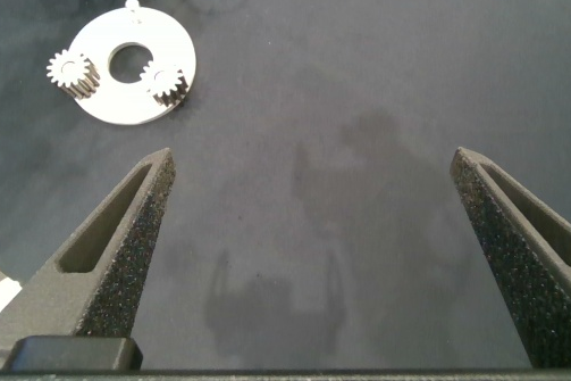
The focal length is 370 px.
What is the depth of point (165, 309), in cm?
34.6
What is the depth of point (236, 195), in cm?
37.3
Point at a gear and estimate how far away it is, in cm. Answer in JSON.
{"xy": [73, 72], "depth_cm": 36.5}
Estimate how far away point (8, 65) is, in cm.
40.0
